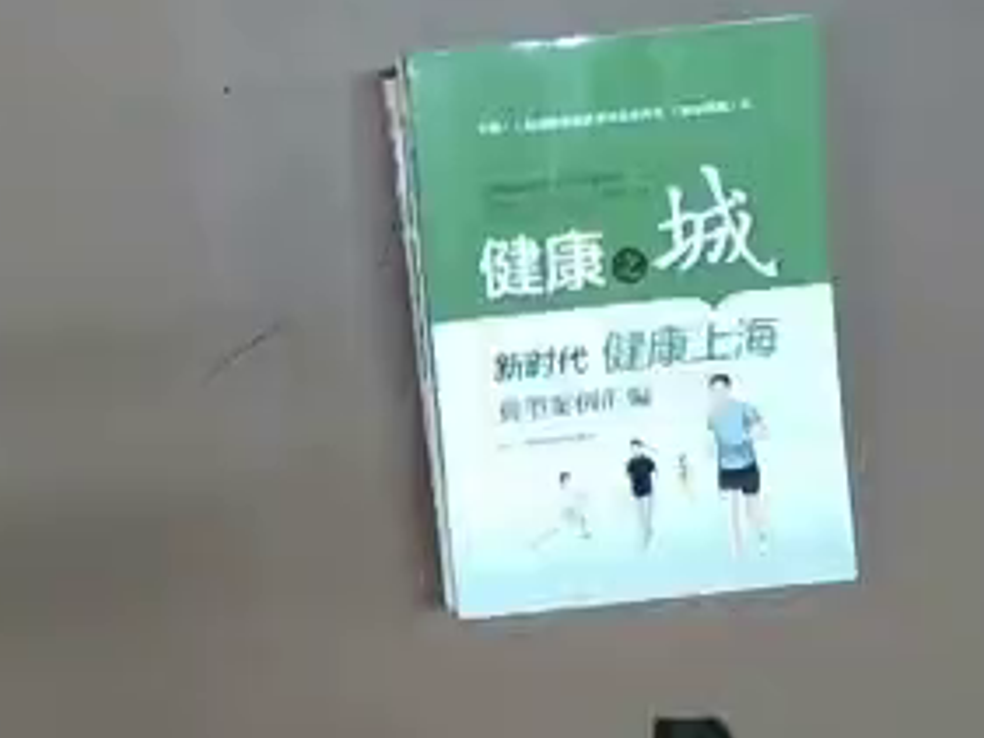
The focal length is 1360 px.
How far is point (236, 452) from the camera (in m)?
0.604
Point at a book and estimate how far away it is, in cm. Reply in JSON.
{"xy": [611, 197], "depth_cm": 56.4}
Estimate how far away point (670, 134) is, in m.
0.563
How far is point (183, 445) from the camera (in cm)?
60.3
